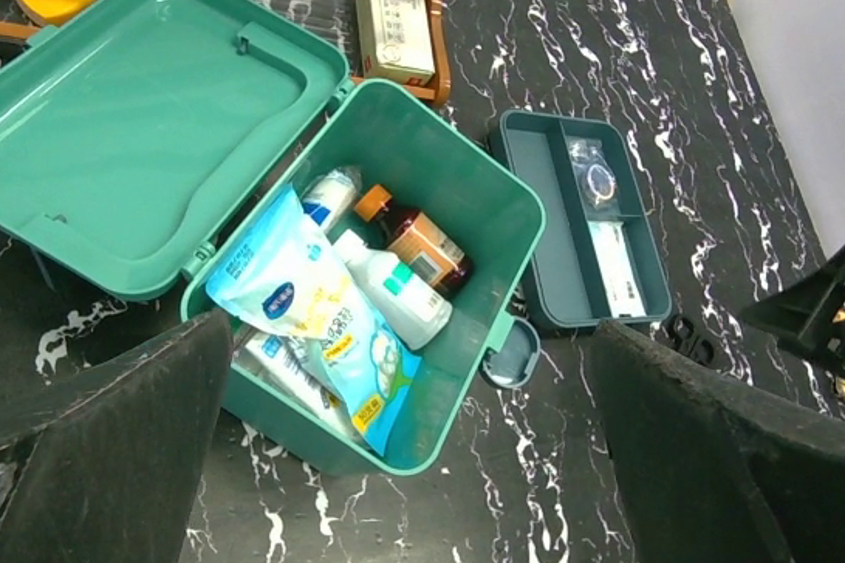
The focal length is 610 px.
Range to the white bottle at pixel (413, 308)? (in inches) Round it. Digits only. 17
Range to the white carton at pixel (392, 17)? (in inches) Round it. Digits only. 21
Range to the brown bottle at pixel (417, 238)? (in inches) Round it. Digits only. 18
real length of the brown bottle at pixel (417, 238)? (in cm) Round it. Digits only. 10
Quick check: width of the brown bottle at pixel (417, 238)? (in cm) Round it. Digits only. 4
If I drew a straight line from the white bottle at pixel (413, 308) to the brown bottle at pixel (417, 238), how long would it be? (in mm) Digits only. 56
